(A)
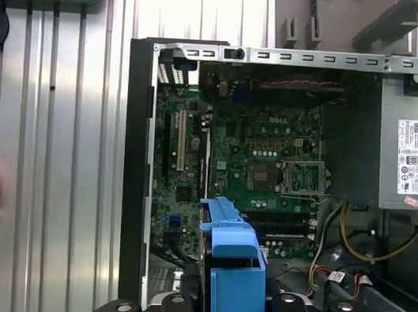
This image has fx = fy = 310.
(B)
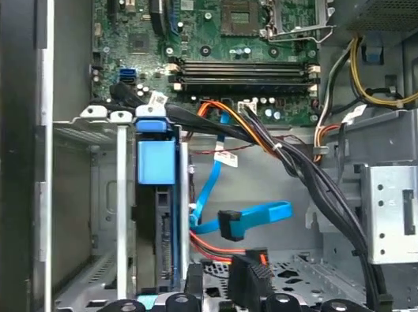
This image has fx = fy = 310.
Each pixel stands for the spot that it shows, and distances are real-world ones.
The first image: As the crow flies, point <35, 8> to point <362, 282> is 60.8 centimeters.
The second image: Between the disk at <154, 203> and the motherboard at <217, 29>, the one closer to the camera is the disk.
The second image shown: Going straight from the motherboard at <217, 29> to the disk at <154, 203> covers 22.6 centimeters.
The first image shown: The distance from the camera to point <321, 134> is 46.6 centimeters.
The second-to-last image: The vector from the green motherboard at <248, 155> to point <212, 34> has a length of 19.5 centimeters.
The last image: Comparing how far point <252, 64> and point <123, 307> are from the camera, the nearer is point <123, 307>.
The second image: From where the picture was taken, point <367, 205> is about 19.9 centimeters away.
